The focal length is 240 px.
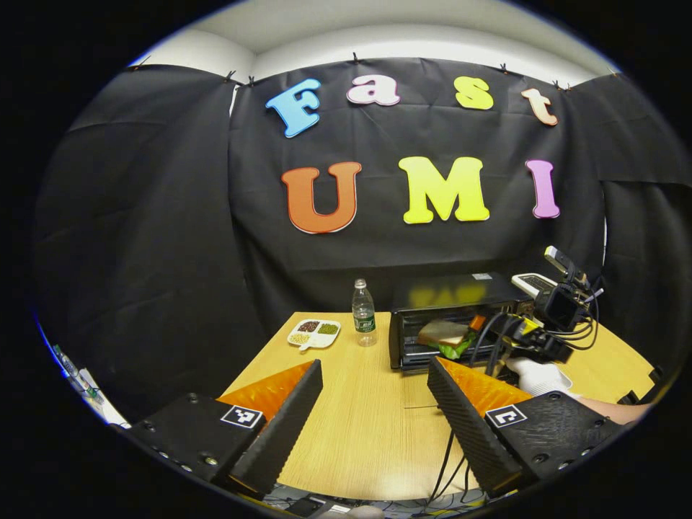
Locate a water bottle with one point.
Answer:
(364, 313)

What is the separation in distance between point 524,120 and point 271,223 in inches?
46.20

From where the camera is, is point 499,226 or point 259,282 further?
point 259,282

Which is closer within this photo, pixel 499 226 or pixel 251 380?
pixel 251 380

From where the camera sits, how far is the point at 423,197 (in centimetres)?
76.9

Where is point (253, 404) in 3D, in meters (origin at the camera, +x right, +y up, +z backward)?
(-0.048, -0.077, -0.082)

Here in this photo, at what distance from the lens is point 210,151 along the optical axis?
67.3cm

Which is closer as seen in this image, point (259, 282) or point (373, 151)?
point (373, 151)

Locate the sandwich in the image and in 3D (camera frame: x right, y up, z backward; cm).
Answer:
[445,335], at (22.0, -19.7, -45.9)

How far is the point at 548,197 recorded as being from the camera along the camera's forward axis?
63.9 centimetres

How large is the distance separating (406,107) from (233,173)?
0.738 metres

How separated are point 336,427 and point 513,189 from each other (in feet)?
3.359

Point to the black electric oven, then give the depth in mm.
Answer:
(453,298), 447 mm

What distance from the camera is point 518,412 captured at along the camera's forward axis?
5.0 centimetres

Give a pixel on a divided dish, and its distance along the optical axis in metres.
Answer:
(313, 334), 0.653 metres

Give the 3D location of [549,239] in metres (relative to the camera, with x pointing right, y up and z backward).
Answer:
(0.844, 0.103, -0.679)

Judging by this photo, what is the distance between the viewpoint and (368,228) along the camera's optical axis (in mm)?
810

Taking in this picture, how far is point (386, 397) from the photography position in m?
0.397

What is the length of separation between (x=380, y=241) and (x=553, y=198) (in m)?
0.786

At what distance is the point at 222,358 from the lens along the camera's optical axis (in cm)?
73.2

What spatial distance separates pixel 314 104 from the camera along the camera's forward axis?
28.16 inches
